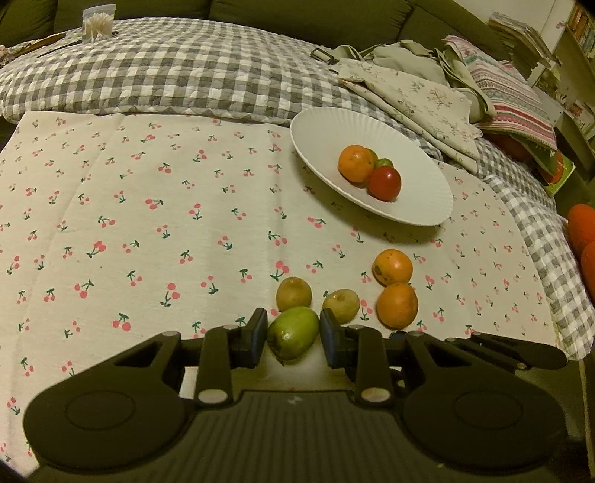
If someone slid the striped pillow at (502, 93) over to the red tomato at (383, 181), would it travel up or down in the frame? down
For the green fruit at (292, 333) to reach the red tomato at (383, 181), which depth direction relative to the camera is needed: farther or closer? farther
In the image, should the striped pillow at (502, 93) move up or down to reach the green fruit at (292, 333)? down
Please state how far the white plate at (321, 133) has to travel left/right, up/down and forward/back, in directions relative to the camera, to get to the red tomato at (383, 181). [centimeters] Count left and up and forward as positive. (-6.1, -7.2, -4.2)
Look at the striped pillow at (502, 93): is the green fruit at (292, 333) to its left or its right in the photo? left
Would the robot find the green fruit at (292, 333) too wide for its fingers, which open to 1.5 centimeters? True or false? True
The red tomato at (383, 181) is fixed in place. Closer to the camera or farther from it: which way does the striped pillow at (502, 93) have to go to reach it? closer
